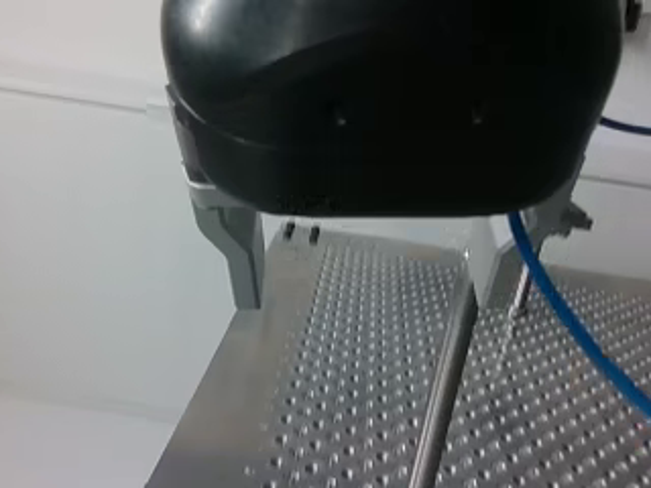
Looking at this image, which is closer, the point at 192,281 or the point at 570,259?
the point at 570,259

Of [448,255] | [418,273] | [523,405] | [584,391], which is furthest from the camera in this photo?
[448,255]

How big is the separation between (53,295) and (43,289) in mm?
25

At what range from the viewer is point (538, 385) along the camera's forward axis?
464mm

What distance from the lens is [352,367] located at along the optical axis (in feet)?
1.500

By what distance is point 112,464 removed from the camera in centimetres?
128.3

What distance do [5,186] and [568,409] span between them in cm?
118.4

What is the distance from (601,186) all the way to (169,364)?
0.965m

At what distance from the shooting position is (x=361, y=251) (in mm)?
690

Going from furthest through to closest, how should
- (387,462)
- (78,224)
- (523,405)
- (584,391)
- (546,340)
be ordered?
(78,224)
(546,340)
(584,391)
(523,405)
(387,462)

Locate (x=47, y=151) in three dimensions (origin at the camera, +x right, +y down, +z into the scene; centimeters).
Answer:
(-54.5, -18.1, 122.4)

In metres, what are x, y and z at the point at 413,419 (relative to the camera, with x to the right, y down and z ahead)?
(0.058, 0.115, 0.400)

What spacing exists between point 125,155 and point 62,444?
2.079ft

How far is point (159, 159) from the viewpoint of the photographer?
1.207 m

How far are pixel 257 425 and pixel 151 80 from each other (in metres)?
1.200

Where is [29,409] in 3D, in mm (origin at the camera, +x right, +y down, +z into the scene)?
(-672, 377, 1398)

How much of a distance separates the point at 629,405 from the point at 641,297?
0.253 m

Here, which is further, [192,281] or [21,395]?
[21,395]

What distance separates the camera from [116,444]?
134.1 centimetres

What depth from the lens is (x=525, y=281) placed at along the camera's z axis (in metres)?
0.581

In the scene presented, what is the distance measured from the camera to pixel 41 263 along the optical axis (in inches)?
51.74

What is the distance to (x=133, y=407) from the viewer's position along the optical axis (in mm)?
1423

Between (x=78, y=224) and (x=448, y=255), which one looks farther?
(x=78, y=224)
